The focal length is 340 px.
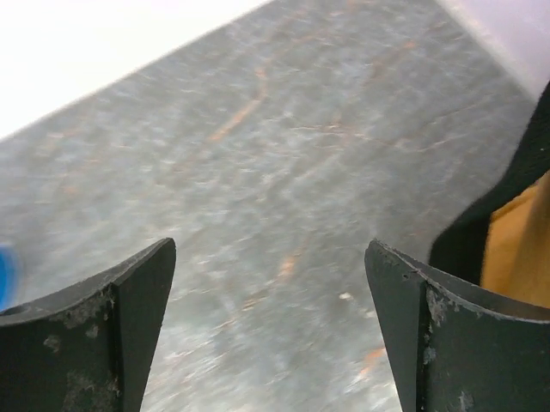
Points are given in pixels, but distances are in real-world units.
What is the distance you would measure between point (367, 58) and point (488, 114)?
5.41 inches

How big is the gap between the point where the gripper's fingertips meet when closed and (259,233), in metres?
0.173

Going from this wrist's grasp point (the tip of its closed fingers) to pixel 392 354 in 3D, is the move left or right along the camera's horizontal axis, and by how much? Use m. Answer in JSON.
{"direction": "right", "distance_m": 0.044}

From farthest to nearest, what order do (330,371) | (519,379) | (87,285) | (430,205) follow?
(430,205) → (330,371) → (87,285) → (519,379)

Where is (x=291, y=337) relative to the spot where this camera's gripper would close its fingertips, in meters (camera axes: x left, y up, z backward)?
(-0.017, -0.091, -0.131)

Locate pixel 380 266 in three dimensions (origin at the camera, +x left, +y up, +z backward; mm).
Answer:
(-41, -23, -130)

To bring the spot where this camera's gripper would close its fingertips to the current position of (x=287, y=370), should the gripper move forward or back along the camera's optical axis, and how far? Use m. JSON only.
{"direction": "forward", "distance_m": 0.122}

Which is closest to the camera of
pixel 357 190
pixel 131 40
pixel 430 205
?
pixel 430 205

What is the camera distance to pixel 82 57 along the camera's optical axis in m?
0.431

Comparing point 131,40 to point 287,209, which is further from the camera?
point 131,40

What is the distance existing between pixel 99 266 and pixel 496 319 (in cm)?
36.9

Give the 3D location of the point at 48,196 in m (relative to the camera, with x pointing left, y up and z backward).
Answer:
(0.276, 0.014, -0.409)

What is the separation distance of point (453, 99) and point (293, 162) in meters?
0.167

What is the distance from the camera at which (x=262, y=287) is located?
302 millimetres

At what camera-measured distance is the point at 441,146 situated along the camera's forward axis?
311mm

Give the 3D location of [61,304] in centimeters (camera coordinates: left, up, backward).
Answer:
(5.1, -2.4, -8.1)

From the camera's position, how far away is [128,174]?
39.0 cm

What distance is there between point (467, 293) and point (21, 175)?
1.698 feet

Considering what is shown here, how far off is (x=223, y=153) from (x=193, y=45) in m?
0.183

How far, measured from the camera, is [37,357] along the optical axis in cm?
6.3

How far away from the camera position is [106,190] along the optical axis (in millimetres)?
389

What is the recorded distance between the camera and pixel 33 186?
0.421 metres

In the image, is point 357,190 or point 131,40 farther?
point 131,40

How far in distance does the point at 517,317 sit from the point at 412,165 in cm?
26.6

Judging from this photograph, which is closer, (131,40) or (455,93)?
(455,93)

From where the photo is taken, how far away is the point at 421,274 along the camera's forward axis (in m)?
0.101

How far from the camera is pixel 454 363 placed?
0.259 ft
